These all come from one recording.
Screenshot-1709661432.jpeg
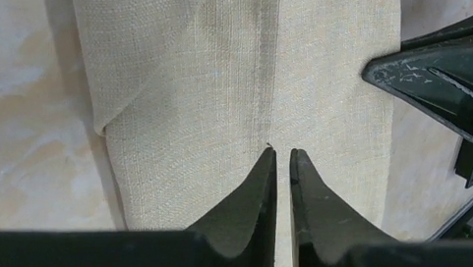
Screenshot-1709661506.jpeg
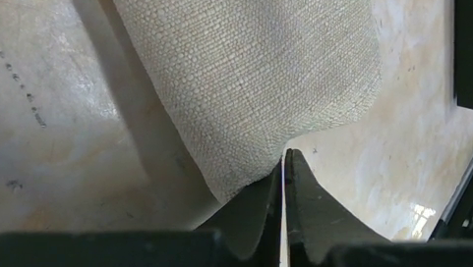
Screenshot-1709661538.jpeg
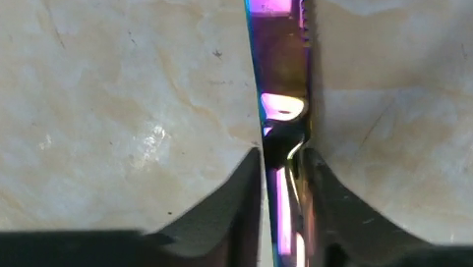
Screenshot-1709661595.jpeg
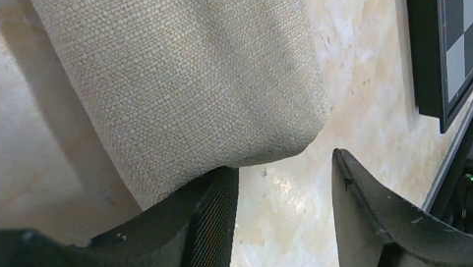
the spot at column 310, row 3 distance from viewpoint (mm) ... 175
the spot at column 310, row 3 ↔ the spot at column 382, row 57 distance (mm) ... 78
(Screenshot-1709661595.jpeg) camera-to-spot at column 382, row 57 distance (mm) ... 231
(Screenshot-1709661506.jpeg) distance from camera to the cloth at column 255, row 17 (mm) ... 105
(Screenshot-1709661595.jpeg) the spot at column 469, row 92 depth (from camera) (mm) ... 293
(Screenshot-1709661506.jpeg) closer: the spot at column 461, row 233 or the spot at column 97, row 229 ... spot at column 97, row 229
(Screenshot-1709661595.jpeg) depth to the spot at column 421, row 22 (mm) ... 242
